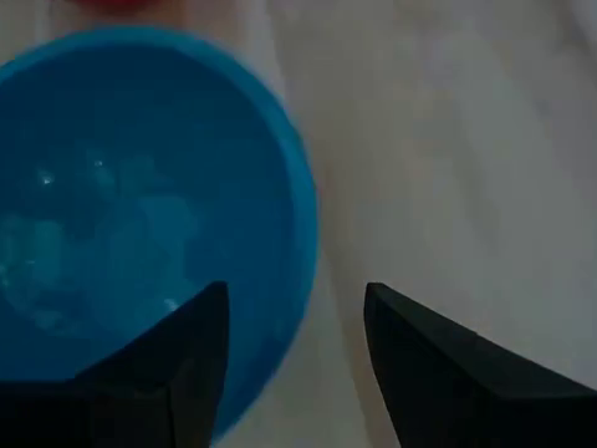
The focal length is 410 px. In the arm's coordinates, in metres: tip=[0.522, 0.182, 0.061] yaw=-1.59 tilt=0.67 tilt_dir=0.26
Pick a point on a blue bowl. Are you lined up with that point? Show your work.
Blue bowl: at (106, 188)
Where the gripper would land if lowered vertically: (314, 312)
Offset right in the picture ≈ -0.091 m
Offset up in the picture ≈ 0.054 m
Picture right, in the arm's axes = (cos(yaw), sin(yaw)) = (cos(-1.59), sin(-1.59)) = (-0.019, -1.000)
Picture up, in the arm's axes = (-sin(yaw), cos(yaw)) = (1.000, -0.019)
Move = offset right · picture right + offset up · picture up = -0.091 · (-0.019, -1.000) + 0.054 · (1.000, -0.019) = (0.056, 0.090) m
New position = tip + move = (0.522, 0.182) + (0.056, 0.090) = (0.578, 0.272) m
Length of the move = √(0.056² + 0.090²) = 0.106 m
Lined up (within 0.02 m)? 0.106 ≥ 0.02, so no
